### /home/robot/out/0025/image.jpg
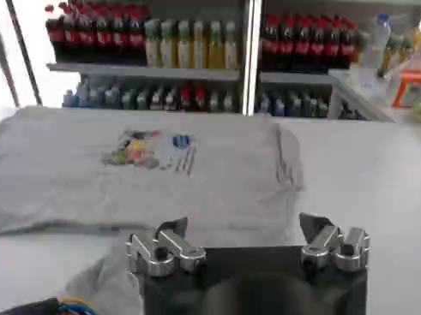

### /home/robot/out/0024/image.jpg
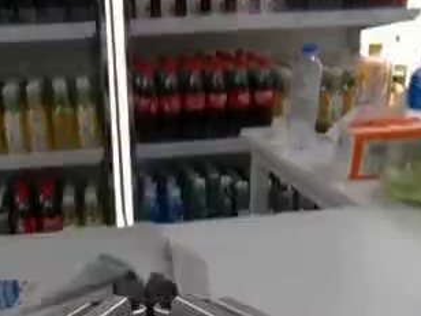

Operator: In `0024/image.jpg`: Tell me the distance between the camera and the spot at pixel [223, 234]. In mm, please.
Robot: Roughly 609 mm.
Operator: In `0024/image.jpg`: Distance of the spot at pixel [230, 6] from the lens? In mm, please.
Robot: Roughly 1389 mm.
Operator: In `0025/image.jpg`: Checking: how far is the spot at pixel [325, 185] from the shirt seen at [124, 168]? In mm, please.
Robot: Roughly 311 mm.
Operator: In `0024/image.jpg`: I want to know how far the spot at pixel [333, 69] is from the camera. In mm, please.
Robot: Roughly 1517 mm.
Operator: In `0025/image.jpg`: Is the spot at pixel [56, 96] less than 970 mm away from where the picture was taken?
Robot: No.
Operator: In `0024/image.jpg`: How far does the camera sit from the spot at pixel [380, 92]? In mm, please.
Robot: Roughly 1091 mm.
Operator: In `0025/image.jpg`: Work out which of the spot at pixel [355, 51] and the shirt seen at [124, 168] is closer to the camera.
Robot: The shirt seen at [124, 168].
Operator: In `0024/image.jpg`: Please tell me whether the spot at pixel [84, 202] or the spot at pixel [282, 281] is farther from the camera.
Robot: The spot at pixel [84, 202].
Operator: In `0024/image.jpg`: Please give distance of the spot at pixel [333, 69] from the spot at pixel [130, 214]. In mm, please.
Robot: Roughly 781 mm.
